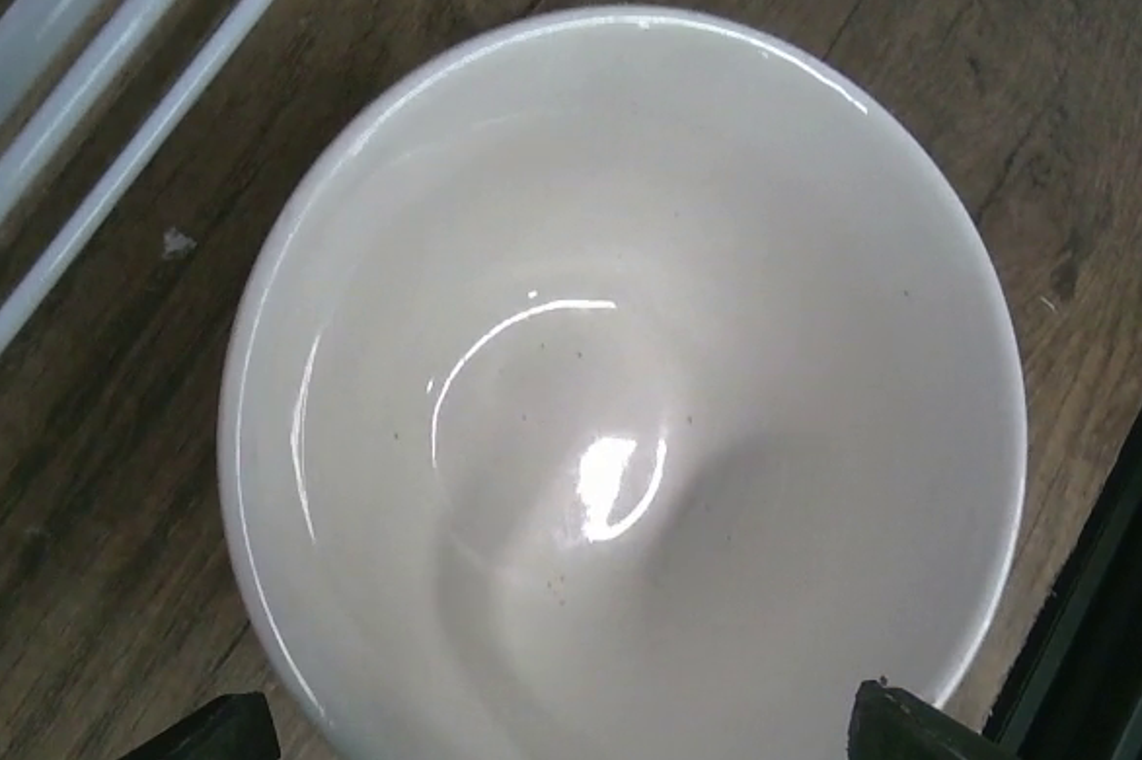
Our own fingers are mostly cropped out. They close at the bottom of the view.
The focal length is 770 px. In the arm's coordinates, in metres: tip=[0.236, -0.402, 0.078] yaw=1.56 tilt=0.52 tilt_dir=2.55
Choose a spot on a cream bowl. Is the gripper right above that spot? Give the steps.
Cream bowl: at (618, 435)
Where the gripper would land: (492, 654)
Gap right in the image ≈ 0.032 m
Gap up in the image ≈ 0.039 m
Image right, in the arm's axes = (cos(yaw), sin(yaw)) = (cos(1.56), sin(1.56)) = (0.011, 1.000)
Image up, in the arm's axes = (-sin(yaw), cos(yaw)) = (-1.000, 0.011)
Move = gap right × image right + gap up × image up = 0.032 × (0.011, 1.000) + 0.039 × (-1.000, 0.011) = (-0.039, 0.032) m
Goal = tip + move = (0.236, -0.402) + (-0.039, 0.032) = (0.197, -0.370) m
Distance to move = √((-0.039)² + 0.032²) = 0.050 m
Lined up (within 0.02 m)? 0.050 ≥ 0.02, so no
